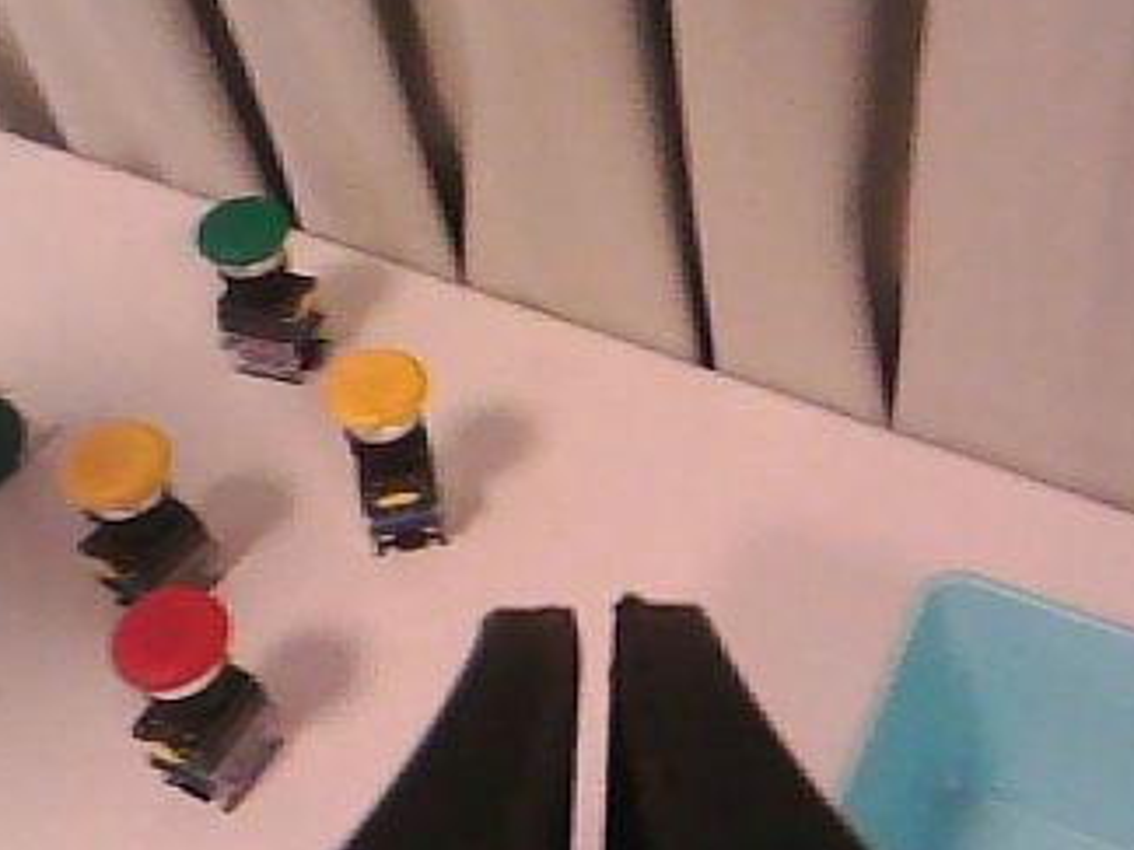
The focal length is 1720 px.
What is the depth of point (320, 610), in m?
0.651
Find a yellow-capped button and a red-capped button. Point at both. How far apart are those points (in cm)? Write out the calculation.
Yellow-capped button: at (113, 470), depth ≈ 60.6 cm
Red-capped button: at (173, 634), depth ≈ 55.4 cm
Difference in the image plane ≈ 5.9 cm
Depth difference = 60.6 − 55.4 = 5.2 cm
Distance = √(difference in the image plane² + depth difference²) = √(5.9² + 5.2²) = 7.9 cm
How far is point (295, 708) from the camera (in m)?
0.621
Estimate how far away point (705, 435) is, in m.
0.698
